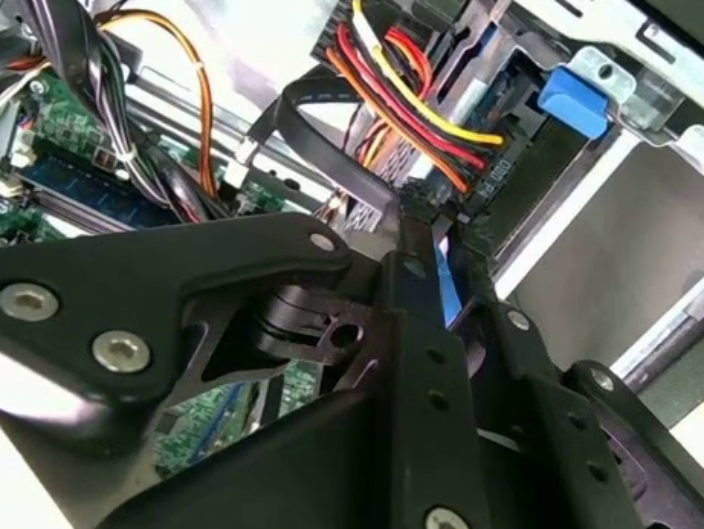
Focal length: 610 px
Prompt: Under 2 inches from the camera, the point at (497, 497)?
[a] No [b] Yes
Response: [a] No

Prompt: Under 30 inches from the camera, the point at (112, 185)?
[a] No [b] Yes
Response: [b] Yes

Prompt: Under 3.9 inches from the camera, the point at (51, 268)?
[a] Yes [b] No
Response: [a] Yes

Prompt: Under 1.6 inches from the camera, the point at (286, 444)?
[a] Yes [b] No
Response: [b] No

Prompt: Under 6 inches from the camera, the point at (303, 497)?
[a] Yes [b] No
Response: [a] Yes

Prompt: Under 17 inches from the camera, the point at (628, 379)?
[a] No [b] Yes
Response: [b] Yes

